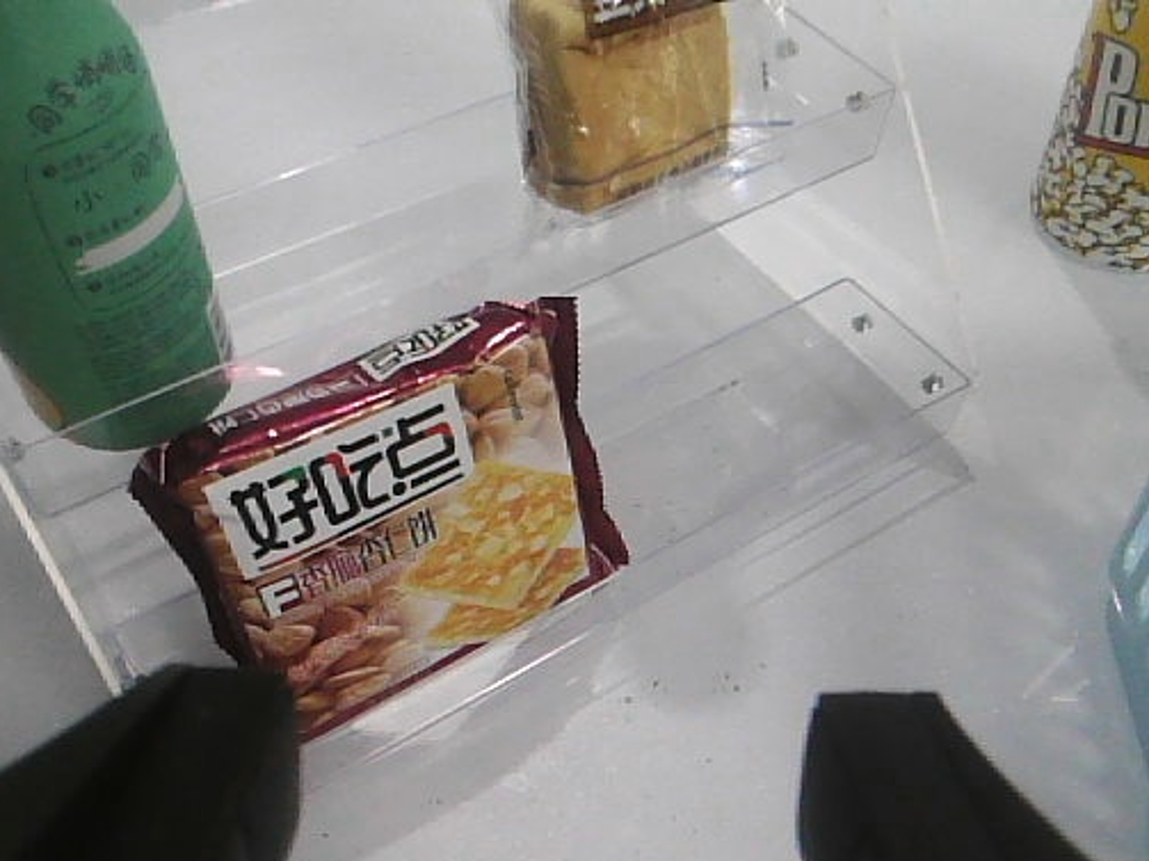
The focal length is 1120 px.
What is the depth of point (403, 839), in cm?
38.4
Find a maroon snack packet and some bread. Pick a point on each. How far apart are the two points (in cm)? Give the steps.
Maroon snack packet: pixel (380, 515), depth ≈ 35.0 cm
Bread: pixel (624, 108), depth ≈ 39.0 cm
Gap in the image plane ≈ 16.1 cm
Depth gap = 39.0 - 35.0 = 4.0 cm
Total distance = √(gap in the image plane² + depth gap²) = √(16.1² + 4.0²) = 16.6 cm
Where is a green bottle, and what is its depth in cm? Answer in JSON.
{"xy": [14, 108], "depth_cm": 26.4}
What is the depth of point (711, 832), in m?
0.39
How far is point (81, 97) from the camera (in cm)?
27.0
